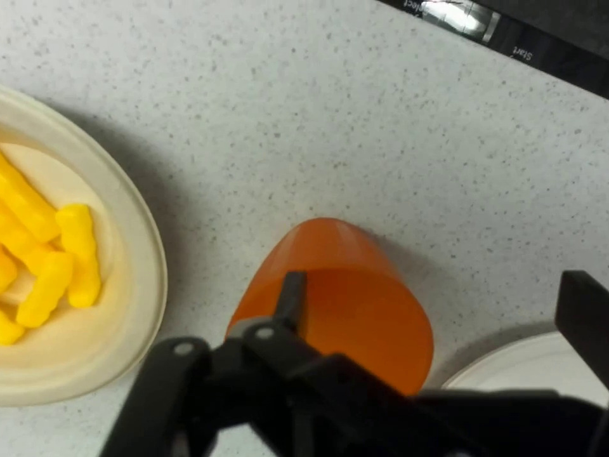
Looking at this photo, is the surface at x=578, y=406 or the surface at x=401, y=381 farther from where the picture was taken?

I think the surface at x=401, y=381.

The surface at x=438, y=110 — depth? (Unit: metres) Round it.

Depth: 0.22 m.

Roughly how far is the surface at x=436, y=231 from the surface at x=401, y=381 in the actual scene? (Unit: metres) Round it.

It comes to 0.09 m.

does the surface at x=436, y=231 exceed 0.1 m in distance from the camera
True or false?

True.

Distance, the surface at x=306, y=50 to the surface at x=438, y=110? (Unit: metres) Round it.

The distance is about 0.07 m.

